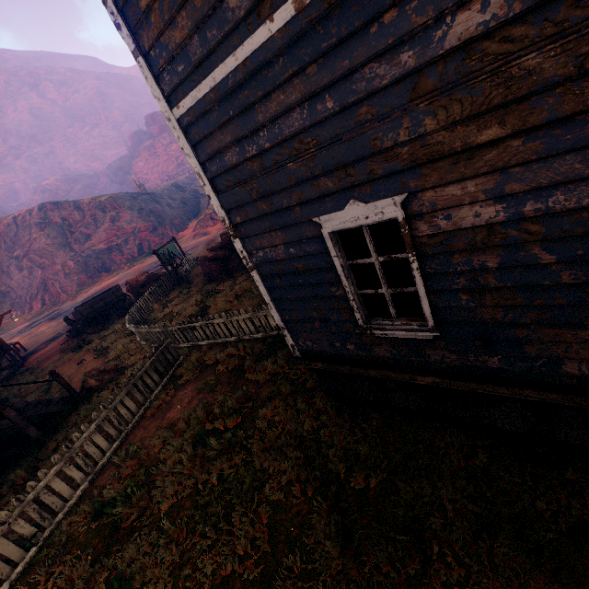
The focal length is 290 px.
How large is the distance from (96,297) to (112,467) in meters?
14.5

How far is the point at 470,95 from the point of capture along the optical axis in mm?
2074

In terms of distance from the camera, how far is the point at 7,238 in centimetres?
4594

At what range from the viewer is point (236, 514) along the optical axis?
170 inches

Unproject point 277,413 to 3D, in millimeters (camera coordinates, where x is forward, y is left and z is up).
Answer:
(5809, 336, -2351)

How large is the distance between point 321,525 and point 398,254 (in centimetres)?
344

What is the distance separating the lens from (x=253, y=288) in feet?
38.1

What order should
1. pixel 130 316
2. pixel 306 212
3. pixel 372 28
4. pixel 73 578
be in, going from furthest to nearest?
pixel 130 316
pixel 73 578
pixel 306 212
pixel 372 28

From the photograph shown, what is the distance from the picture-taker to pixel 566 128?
6.34 ft

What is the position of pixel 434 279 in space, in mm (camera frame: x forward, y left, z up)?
(3037, -1447, 157)

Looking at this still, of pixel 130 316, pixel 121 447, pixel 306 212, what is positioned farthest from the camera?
pixel 130 316

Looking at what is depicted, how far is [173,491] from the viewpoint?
519 centimetres

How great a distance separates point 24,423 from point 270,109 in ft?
34.9

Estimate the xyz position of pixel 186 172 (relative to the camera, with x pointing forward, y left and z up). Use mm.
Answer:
(67875, 24923, 28104)

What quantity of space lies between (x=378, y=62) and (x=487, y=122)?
3.05 feet

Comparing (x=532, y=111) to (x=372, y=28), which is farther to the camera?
(x=372, y=28)

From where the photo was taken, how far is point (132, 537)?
4785 millimetres

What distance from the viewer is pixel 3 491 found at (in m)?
7.24

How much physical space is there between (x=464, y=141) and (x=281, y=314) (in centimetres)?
334

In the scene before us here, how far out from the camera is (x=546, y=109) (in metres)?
1.93

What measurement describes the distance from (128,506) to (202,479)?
1.39 meters

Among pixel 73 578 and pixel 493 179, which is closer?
pixel 493 179

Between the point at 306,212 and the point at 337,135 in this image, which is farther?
the point at 306,212
